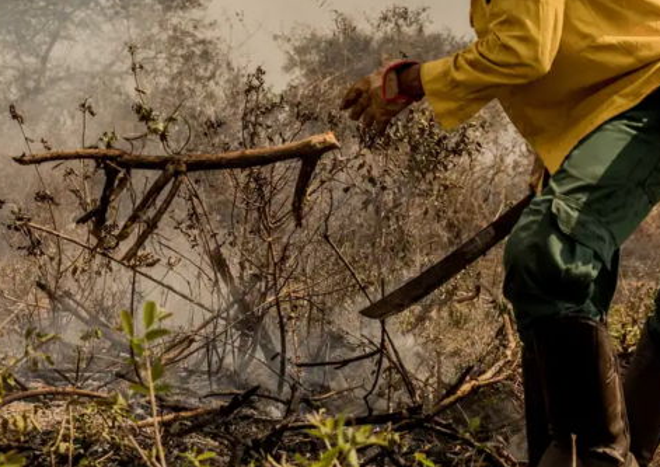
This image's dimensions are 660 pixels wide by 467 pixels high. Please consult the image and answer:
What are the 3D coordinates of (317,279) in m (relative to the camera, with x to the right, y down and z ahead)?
(-0.06, 0.22, 4.22)

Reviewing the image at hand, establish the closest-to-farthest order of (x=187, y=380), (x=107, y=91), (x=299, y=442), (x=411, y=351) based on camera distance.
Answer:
(x=299, y=442) < (x=187, y=380) < (x=411, y=351) < (x=107, y=91)

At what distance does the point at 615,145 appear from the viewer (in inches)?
82.4

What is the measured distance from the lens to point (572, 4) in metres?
2.18

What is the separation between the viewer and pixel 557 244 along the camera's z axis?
196 centimetres

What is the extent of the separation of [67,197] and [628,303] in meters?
3.74

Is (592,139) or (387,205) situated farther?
(387,205)

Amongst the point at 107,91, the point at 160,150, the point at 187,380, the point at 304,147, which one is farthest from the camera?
the point at 107,91

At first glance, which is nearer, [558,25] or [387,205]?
[558,25]

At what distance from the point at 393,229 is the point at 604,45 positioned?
286 centimetres

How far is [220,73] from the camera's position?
6.89 m

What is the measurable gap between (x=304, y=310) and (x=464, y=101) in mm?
2187

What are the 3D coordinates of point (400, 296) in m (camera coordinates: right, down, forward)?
(0.20, 0.18, 2.48)

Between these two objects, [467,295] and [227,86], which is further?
[227,86]

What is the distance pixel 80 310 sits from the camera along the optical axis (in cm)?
429

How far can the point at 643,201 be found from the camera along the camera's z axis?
7.01 feet

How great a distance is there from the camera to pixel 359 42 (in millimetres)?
8660

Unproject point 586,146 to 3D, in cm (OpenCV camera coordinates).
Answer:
(61, -21, 211)

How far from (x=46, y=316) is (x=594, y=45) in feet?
10.0

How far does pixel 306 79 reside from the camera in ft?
24.6

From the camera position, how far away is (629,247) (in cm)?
882

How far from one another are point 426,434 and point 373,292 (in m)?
1.64

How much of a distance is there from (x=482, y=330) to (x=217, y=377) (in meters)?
1.59
